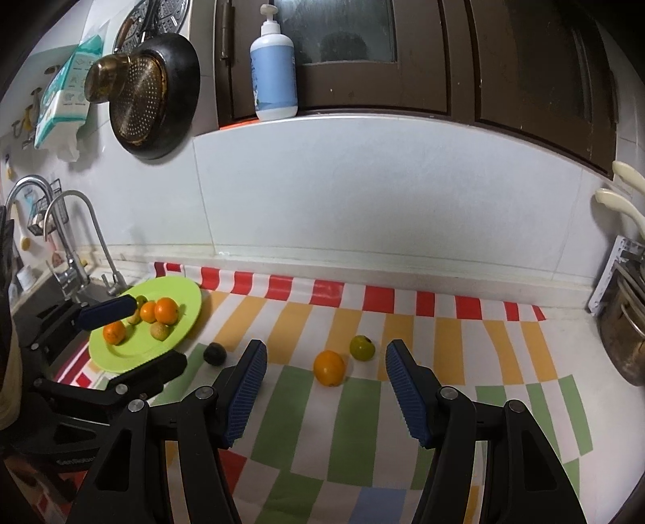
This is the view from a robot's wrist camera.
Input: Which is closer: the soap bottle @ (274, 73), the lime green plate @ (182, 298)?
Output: soap bottle
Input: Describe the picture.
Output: Black gripper arms reach over a kitchen counter with a colourful checked cloth, a green plate of small fruits and a few loose fruits, with a sink on the left and pans hanging on the white tiled wall.
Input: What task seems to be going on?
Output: Putting small fruits on a plate
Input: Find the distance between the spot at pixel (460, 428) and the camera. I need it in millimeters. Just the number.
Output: 57
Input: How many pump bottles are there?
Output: One pump bottle
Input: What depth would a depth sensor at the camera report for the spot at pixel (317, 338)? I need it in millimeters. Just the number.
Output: 299
